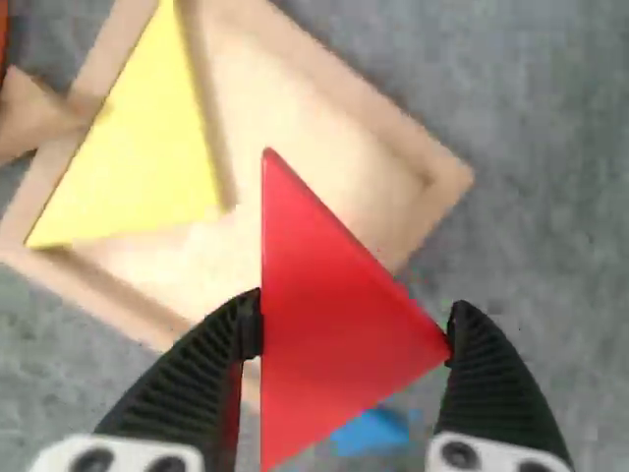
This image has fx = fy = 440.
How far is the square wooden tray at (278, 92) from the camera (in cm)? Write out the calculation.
Real size ≈ 12.4 cm
Opposite edges: (120, 329), (342, 62)
Apparent size = sqrt((342 - 120)^2 + (329 - 62)^2) = 347 px
Distance from the camera = focal length * real size / apparent size = 440 * 12.4 / 347 = 15.7 cm
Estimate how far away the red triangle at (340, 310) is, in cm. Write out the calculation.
Real size ≈ 4.1 cm
Opposite edges: (261, 310), (421, 310)
Apparent size = 421 - 261 = 160 px
Distance from the camera = focal length * real size / apparent size = 440 * 4.1 / 160 = 11.3 cm
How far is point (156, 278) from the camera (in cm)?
16.8
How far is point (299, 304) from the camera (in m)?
0.11
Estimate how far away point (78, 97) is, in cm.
14.1
